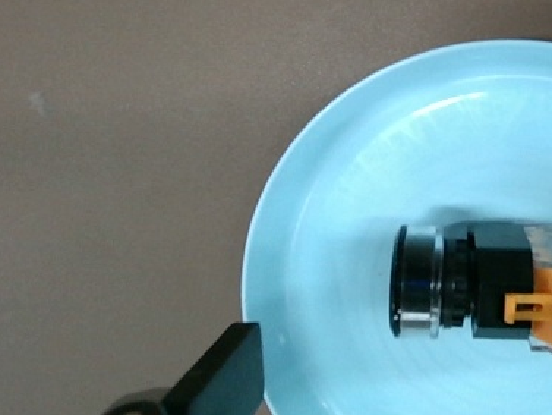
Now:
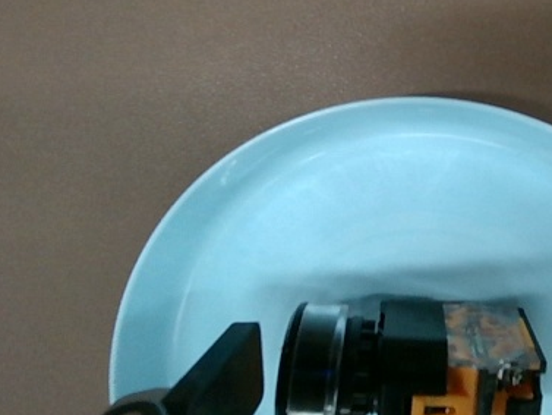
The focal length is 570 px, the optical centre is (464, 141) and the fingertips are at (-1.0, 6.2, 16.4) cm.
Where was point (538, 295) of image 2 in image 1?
out of view
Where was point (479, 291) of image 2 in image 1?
out of view
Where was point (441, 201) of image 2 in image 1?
[519, 135]
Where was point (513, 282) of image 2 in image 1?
out of view
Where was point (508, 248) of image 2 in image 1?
out of view
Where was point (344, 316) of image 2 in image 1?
[441, 234]
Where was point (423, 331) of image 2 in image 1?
[509, 243]
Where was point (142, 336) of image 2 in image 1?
[264, 266]
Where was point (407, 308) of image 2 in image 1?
[493, 227]
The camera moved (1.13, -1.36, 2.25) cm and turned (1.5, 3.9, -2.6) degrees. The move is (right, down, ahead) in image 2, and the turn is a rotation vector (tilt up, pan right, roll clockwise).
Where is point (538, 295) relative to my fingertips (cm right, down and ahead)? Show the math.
Same point in image 1: out of view, so can't triangulate
Depth ~ 16.5 cm
Right of the camera = (x - centre x) * depth / focal length = (538 - 464) * 16.5 / 570 = 2.1 cm
Down from the camera = (y - centre y) * depth / focal length = (295 - 141) * 16.5 / 570 = 4.5 cm
Offset = (right, down, depth) - fingertips = (2.1, 4.5, 16.5) - (-1.0, 6.2, 16.4) = (3.1, -1.7, 0.1) cm
Between the fingers? maybe
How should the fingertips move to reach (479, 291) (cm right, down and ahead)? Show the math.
Same point in image 1: out of view, so can't triangulate
Depth ~ 16.8 cm
Right of the camera = (x - centre x) * depth / focal length = (479 - 464) * 16.8 / 570 = 0.4 cm
Down from the camera = (y - centre y) * depth / focal length = (291 - 141) * 16.8 / 570 = 4.4 cm
Offset = (right, down, depth) - fingertips = (0.4, 4.4, 16.8) - (-1.0, 6.2, 16.4) = (1.4, -1.8, 0.4) cm
Between the fingers? maybe
